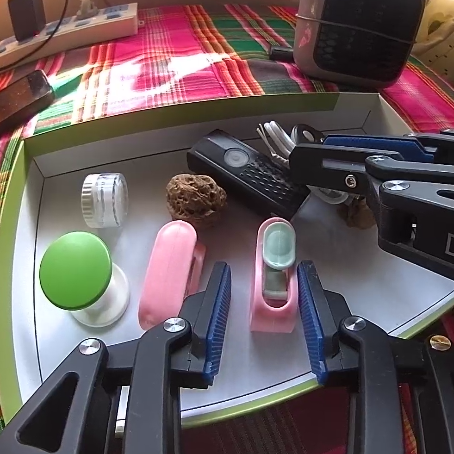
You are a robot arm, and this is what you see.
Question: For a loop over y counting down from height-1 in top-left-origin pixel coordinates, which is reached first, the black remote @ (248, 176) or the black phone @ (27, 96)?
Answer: The black remote

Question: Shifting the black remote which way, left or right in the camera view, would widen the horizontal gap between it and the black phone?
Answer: Right

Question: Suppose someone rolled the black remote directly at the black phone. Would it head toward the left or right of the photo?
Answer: Left

